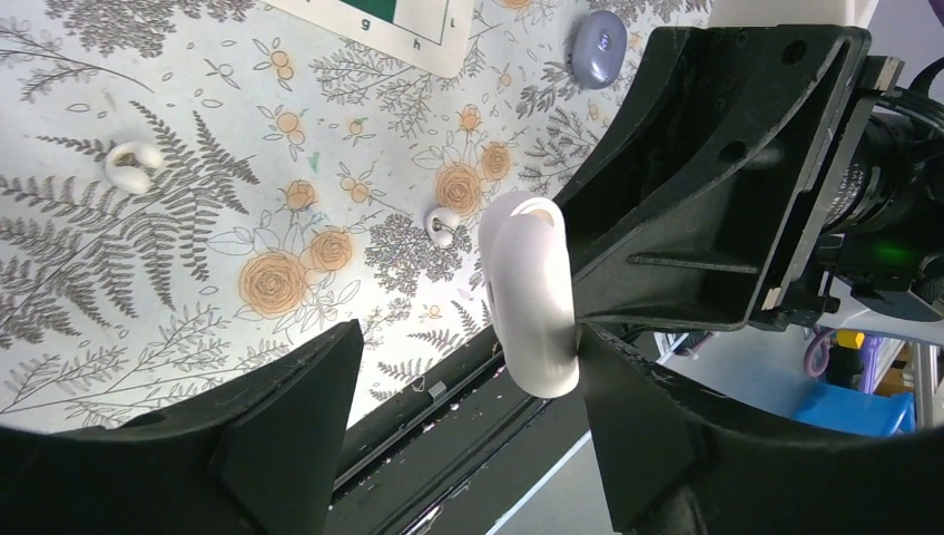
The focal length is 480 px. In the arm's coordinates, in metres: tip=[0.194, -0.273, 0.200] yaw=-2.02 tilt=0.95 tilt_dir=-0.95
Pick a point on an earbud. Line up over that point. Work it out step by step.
Earbud: at (123, 175)
Spot straight below the gripper: (304, 281)
Offset right in the image ~ -0.092 m
Offset up in the image ~ 0.059 m
Image right, in the arm's axes = (cos(yaw), sin(yaw)) = (cos(-2.02), sin(-2.02)) = (-0.434, -0.901)
Image up, in the arm's axes = (-sin(yaw), cos(yaw)) = (0.901, -0.434)
Move = offset right * image right + offset up * image up = -0.092 * (-0.434, -0.901) + 0.059 * (0.901, -0.434) = (0.093, 0.057) m
Target = tip + move = (0.194, -0.273) + (0.093, 0.057) = (0.287, -0.216) m
Length of the move = sqrt(0.093**2 + 0.057**2) = 0.109 m
Already lined up (within 0.02 m)? 0.109 >= 0.02, so no
